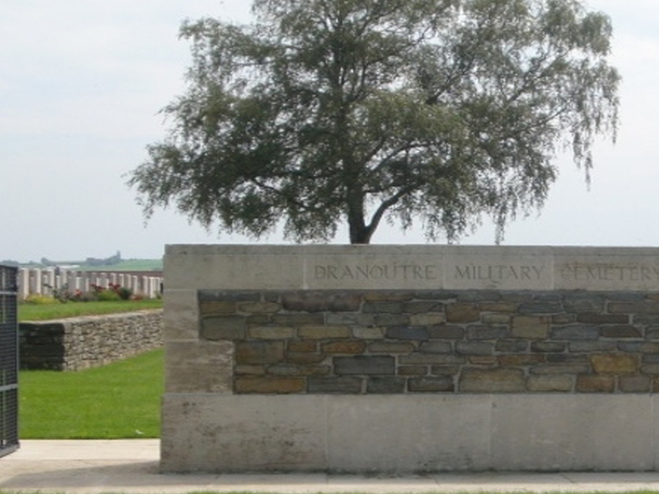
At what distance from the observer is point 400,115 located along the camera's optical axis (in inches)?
1428

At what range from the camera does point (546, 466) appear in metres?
9.74

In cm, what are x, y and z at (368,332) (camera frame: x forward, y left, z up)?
(982, -30, -65)

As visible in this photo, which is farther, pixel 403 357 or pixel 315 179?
pixel 315 179

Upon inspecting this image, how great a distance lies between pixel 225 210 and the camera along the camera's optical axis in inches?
1523

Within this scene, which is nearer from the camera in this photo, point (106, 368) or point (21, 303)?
point (106, 368)

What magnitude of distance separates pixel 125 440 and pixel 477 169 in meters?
27.5

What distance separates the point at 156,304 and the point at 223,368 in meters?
30.2

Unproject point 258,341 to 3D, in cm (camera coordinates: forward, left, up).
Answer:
(984, 53, -72)

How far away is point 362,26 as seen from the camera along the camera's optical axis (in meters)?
39.4

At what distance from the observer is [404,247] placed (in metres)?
9.83

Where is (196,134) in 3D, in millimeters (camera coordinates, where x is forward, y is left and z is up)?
(38997, 3862, 3294)

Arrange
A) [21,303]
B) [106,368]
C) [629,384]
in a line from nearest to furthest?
[629,384] → [106,368] → [21,303]

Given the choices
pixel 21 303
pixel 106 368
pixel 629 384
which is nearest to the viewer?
pixel 629 384

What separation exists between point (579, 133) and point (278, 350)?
3178cm

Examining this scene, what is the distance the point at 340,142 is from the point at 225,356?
28.2 m

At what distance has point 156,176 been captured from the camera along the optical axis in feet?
129

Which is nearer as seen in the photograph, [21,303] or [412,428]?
[412,428]

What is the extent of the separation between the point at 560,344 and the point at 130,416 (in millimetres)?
6377

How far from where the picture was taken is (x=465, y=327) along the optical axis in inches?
386

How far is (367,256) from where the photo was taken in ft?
32.3

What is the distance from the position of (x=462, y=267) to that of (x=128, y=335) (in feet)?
64.5

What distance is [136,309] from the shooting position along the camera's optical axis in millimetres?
33758
